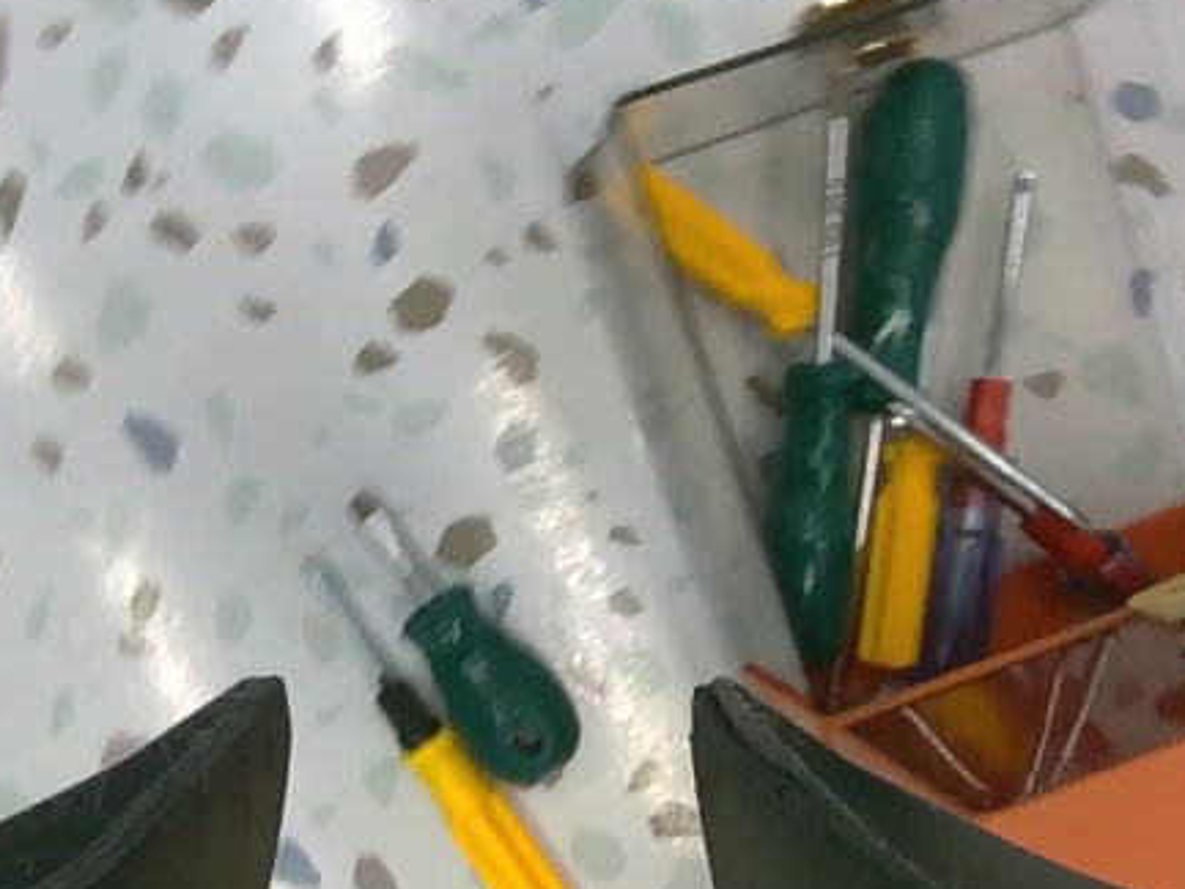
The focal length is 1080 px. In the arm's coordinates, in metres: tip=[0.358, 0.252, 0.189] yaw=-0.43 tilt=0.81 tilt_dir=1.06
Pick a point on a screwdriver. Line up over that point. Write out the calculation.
Screwdriver: at (489, 832)
Spot straight below the gripper: (443, 595)
Error right in the picture ≈ 0.014 m
Error up in the picture ≈ -0.071 m
Picture right, in the arm's axes = (cos(yaw), sin(yaw)) = (cos(-0.43), sin(-0.43)) = (0.909, -0.417)
Picture up, in the arm's axes = (-sin(yaw), cos(yaw)) = (0.417, 0.909)
Move = error right · picture right + error up · picture up = 0.014 · (0.909, -0.417) + (-0.071) · (0.417, 0.909) = (-0.017, -0.070) m
Goal = tip + move = (0.358, 0.252) + (-0.017, -0.070) = (0.341, 0.182) m
Length of the move = √((-0.017)² + (-0.070)²) = 0.072 m
Lined up before moving (within 0.02 m)? 0.072 ≥ 0.02, so no
